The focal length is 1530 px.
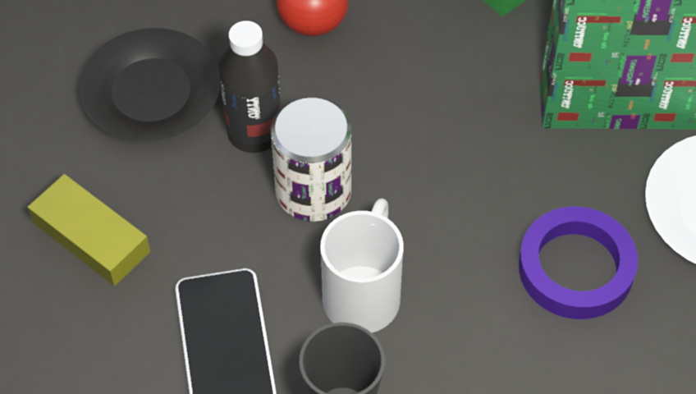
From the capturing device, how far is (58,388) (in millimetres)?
1386

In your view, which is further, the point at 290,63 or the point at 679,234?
the point at 290,63

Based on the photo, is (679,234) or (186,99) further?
(186,99)

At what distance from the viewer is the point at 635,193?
4.915 feet

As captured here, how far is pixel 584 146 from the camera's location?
5.013ft

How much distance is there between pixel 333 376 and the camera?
1364 mm

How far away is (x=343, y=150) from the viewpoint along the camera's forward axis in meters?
1.400

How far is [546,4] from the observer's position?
5.336 ft

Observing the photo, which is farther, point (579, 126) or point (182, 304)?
point (579, 126)

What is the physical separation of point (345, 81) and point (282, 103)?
7.0cm

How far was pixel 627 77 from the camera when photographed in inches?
57.75

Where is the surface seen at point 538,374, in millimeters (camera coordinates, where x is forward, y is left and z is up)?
(1393, -173, -162)

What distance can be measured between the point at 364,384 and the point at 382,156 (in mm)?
264

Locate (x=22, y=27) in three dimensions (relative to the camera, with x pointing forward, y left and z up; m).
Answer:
(1.611, 0.343, 0.178)

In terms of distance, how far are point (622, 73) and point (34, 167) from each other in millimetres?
582

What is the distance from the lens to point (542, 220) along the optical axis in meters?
1.453

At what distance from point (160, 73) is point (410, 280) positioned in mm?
349
